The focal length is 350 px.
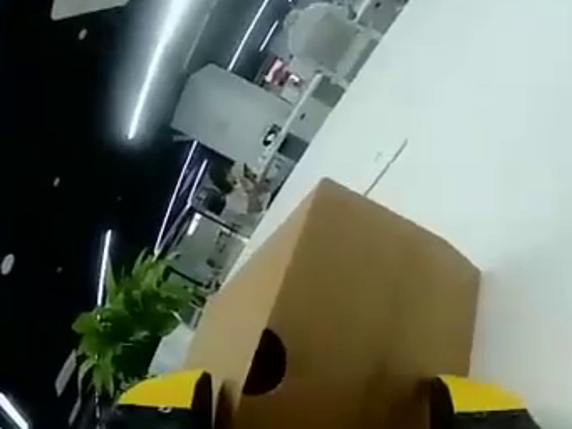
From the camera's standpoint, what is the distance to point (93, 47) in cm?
230.0

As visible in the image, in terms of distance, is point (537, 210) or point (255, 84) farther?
point (255, 84)

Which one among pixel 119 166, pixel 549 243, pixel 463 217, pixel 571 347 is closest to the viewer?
pixel 571 347

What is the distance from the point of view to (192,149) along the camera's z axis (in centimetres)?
498.7

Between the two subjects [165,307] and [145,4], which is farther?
[145,4]

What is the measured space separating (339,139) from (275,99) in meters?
4.372

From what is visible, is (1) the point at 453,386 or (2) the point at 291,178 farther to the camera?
(2) the point at 291,178

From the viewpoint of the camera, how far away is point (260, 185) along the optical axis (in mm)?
3191

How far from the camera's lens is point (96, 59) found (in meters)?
2.444

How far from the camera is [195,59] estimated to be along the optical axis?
15.631 ft

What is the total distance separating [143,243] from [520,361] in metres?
5.482

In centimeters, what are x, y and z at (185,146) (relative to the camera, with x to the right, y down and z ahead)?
(-148.7, -99.9, 498.6)

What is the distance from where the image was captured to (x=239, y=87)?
15.555ft

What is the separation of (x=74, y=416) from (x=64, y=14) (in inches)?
204.60

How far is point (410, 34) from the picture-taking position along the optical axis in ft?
1.773

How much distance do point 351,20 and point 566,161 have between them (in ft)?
7.737

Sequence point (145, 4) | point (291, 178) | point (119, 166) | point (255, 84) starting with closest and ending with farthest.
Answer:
point (291, 178), point (145, 4), point (119, 166), point (255, 84)

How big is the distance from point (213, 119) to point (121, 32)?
2.353 m

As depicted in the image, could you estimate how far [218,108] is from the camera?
480.3 centimetres

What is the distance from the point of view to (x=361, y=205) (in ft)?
0.450

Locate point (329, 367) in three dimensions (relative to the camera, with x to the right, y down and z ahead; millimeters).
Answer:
(14, 50, 107)

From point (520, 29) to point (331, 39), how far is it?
2215mm

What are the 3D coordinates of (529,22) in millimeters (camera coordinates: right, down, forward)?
(187, -154, 197)
